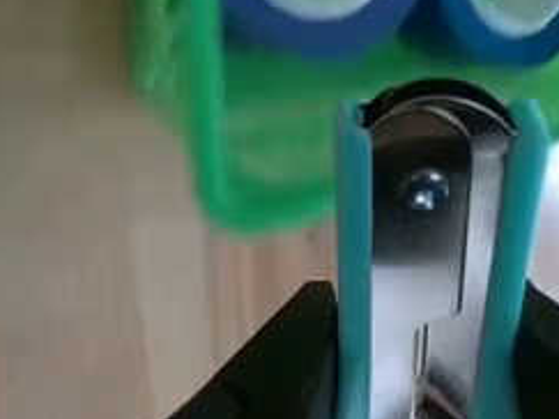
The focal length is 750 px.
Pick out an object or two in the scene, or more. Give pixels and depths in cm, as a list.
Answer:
- teal stapler remover [424,295]: 9.1 cm

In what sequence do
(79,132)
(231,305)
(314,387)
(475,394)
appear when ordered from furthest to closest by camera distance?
(231,305) → (79,132) → (475,394) → (314,387)

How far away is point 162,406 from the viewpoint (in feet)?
0.62

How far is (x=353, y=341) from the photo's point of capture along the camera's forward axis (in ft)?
0.30

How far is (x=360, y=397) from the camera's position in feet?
0.31

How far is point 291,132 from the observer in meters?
0.15

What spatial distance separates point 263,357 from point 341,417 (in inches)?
0.68

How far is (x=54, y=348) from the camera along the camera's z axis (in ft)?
0.56

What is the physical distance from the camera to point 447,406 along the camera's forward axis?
98 millimetres

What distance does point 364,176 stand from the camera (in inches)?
3.22

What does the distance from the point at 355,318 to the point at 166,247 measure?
0.316ft

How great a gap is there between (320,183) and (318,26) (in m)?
0.04

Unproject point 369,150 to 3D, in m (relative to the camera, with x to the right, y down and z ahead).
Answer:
(0.010, -0.006, 0.081)

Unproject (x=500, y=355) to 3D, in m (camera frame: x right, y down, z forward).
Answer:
(0.027, 0.018, 0.089)

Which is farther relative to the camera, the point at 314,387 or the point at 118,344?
the point at 118,344

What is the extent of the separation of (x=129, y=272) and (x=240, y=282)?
0.03 metres

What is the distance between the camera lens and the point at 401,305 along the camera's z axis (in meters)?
0.09

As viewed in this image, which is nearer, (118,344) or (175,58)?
(175,58)
